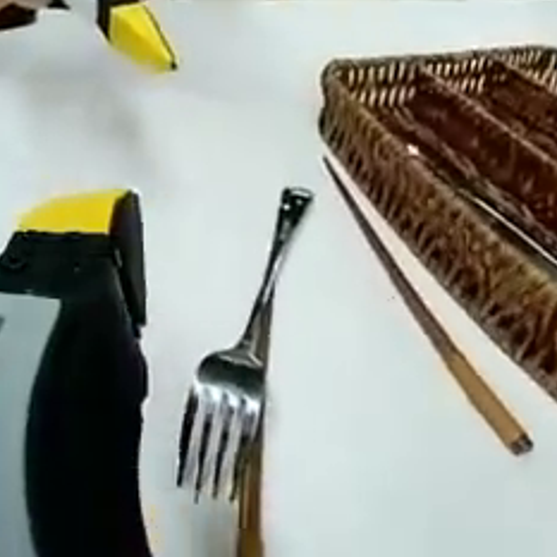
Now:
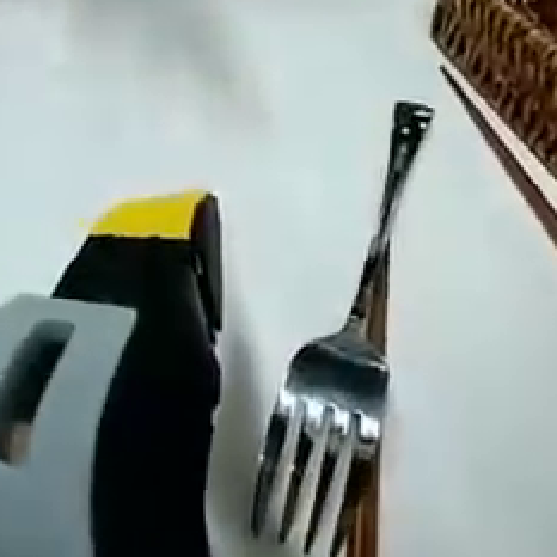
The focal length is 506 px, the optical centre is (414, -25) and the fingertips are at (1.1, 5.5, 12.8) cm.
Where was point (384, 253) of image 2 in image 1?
[268, 300]
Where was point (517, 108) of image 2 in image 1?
[379, 192]
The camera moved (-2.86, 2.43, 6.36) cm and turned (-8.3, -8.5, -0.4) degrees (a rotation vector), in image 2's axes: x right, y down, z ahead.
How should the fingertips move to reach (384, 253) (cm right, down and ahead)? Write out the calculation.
Same point in image 1: (268, 300)
Lens distortion: too large to triangulate
Depth ≈ 15.8 cm
Right of the camera ≈ -1.1 cm
Down from the camera ≈ 9.8 cm
Offset = (right, down, depth) - fingertips = (-1.1, 9.8, 15.8) - (1.1, 5.5, 12.8) = (-2.2, 4.3, 3.0) cm
Would the fingertips close on that exact spot? no
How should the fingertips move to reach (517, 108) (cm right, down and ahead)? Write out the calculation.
Same point in image 1: (379, 192)
Lens distortion: too large to triangulate
Depth ≈ 23.3 cm
Right of the camera ≈ 4.9 cm
Down from the camera ≈ 6.4 cm
Offset = (right, down, depth) - fingertips = (4.9, 6.4, 23.3) - (1.1, 5.5, 12.8) = (3.8, 0.9, 10.5) cm
Would the fingertips close on that exact spot? no
